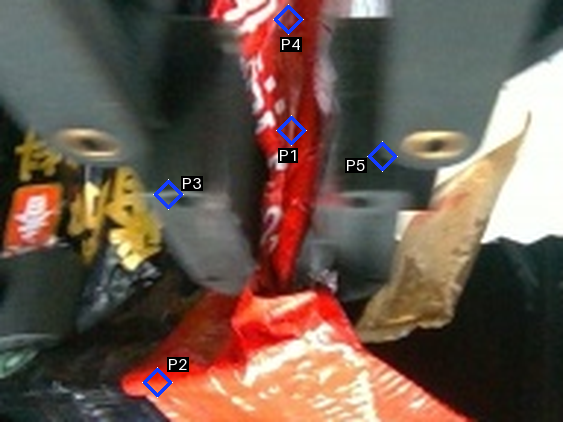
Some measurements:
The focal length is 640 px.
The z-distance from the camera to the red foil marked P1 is 11.6 cm.
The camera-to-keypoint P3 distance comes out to 7.8 cm.
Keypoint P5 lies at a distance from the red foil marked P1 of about 3.8 cm.
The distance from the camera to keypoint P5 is 8.0 cm.
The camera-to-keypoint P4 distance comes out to 12.3 cm.
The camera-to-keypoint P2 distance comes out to 12.7 cm.
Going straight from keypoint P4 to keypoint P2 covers 7.4 cm.
